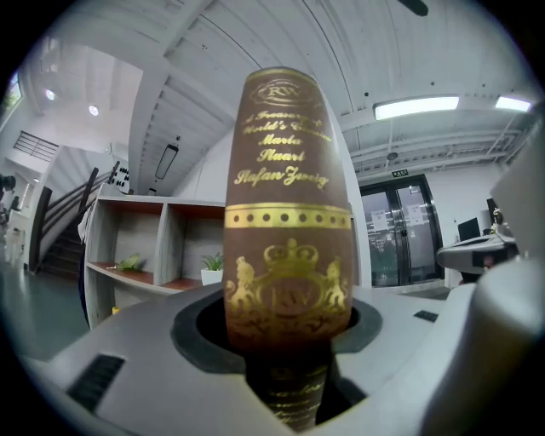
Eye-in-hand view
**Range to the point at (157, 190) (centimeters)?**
319.8 cm

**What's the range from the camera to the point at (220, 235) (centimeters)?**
40.2 cm

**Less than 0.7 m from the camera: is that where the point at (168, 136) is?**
nope

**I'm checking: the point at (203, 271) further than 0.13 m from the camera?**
yep

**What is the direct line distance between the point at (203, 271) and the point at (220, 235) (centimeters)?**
15.1 cm

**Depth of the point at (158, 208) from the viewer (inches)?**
11.8 in

